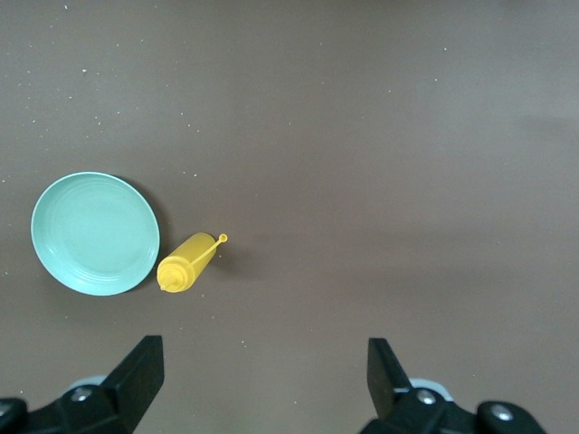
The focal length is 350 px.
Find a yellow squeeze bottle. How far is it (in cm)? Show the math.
Position in the image: (182, 267)
Edges: (176, 248), (203, 269)
Apparent span = sqrt((203 - 176)^2 + (269 - 248)^2) = 34 px
Actual span: about 4.4 cm
Depth = focal length * actual span / apparent span = 350 * 4.4 / 34 = 45.3 cm
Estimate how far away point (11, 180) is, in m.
0.548
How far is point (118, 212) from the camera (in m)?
0.556
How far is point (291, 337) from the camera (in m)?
0.605
